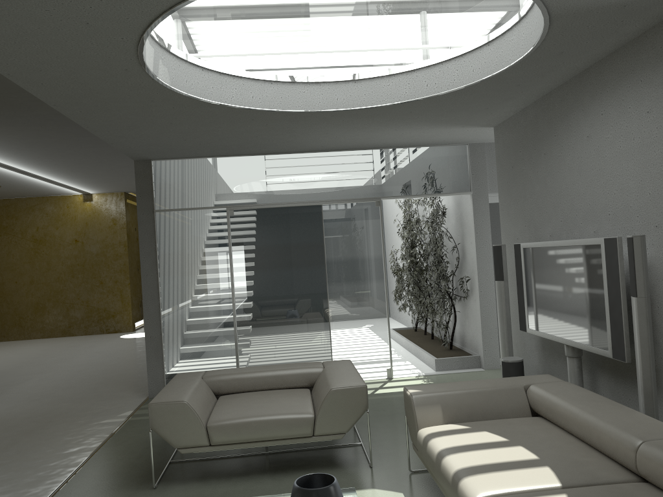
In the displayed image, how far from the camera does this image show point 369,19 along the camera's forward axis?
3694 millimetres

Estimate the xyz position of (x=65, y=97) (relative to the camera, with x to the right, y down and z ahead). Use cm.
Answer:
(-186, -106, 402)

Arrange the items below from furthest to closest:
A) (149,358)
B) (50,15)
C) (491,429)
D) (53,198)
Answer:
(53,198), (149,358), (491,429), (50,15)

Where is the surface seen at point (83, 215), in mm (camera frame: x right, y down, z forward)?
(-5784, -779, 13410)

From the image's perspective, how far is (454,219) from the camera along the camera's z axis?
7612mm

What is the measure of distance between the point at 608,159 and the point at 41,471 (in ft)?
15.4

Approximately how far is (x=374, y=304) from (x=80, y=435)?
3311mm

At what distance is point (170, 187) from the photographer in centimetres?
656

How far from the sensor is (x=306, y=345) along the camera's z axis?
6608mm

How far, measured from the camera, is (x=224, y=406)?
4181mm

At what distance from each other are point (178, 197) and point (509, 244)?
3668mm

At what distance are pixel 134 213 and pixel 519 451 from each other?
13.0m

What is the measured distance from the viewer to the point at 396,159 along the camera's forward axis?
677 centimetres

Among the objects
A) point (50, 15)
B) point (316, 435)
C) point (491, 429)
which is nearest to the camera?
point (50, 15)

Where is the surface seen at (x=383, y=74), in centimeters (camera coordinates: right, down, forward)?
(43, -145, 477)

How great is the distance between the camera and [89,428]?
5.39 m

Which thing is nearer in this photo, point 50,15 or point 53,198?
point 50,15

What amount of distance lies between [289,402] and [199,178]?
131 inches

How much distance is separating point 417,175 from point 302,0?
3664 millimetres

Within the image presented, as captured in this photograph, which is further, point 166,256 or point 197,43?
point 166,256

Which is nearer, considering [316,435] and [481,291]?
[316,435]

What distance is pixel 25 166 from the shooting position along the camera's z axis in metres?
9.60

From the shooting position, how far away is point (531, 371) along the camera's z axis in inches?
215
